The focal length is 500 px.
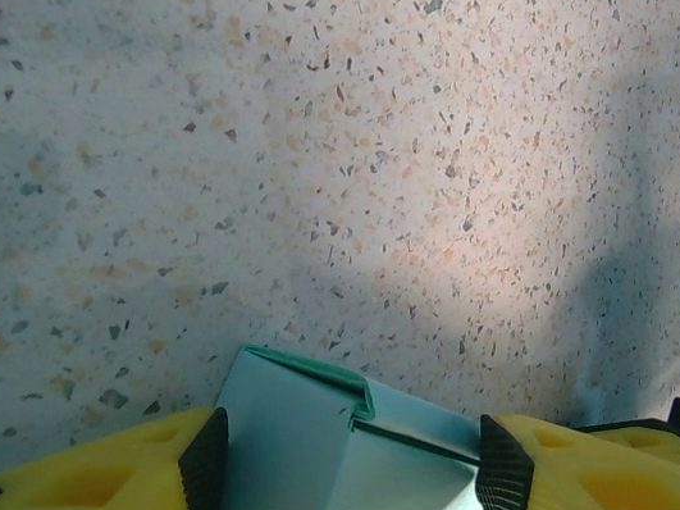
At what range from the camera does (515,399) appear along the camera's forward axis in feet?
0.560

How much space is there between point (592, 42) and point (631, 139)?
0.049 metres

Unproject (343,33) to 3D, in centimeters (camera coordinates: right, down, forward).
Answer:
(0.1, -5.1, 11.5)

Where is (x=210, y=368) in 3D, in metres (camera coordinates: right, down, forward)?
(-0.027, 0.024, 0.104)

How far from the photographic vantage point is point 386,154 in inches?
4.96

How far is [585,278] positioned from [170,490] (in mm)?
174

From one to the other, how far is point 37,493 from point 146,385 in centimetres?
3.4

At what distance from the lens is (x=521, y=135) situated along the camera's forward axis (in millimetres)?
159

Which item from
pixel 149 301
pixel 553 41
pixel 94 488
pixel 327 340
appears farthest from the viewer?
pixel 553 41

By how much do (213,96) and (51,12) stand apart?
0.029 metres

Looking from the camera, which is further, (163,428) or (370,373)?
(370,373)

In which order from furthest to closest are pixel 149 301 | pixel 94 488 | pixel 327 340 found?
pixel 327 340
pixel 149 301
pixel 94 488

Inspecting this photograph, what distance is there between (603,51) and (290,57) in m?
0.138

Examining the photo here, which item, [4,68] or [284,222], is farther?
[284,222]

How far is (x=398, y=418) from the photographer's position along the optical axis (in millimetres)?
79

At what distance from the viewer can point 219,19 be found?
0.098 m

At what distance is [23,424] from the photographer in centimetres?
8.5

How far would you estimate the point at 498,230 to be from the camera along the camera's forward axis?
15.6 cm

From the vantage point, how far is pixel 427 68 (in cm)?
13.2

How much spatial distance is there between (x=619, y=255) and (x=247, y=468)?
0.183 m

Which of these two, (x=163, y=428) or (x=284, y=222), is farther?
(x=284, y=222)

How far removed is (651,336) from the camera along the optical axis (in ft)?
0.767

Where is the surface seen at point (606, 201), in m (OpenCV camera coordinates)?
(0.106, -0.021, 0.196)
